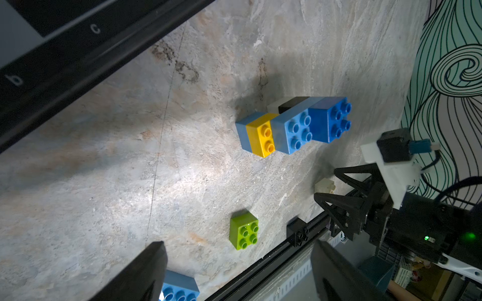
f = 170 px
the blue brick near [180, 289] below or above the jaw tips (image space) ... below
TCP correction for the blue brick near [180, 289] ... left by 6 centimetres, then down by 11 centimetres
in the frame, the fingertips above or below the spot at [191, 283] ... above
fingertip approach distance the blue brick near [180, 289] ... 3 centimetres
